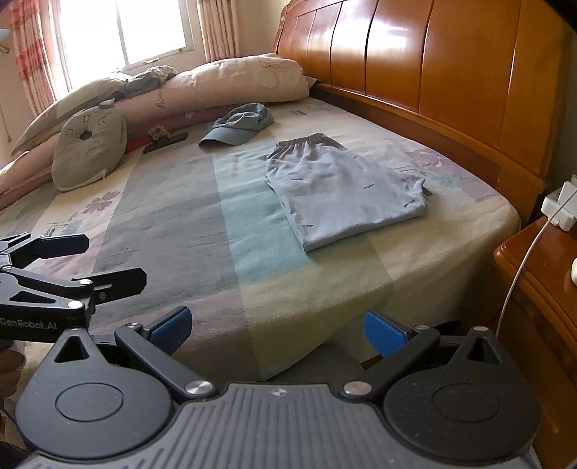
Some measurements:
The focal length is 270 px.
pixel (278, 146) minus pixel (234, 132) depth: -15cm
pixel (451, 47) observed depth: 37cm
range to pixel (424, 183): 42cm
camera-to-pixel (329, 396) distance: 5cm
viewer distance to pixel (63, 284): 11cm
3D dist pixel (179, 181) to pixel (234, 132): 24cm
